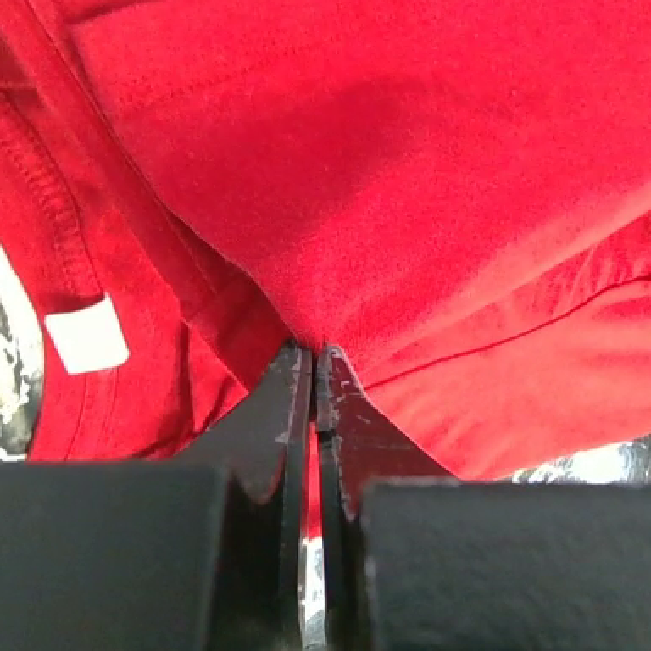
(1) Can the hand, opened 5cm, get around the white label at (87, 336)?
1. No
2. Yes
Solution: 2
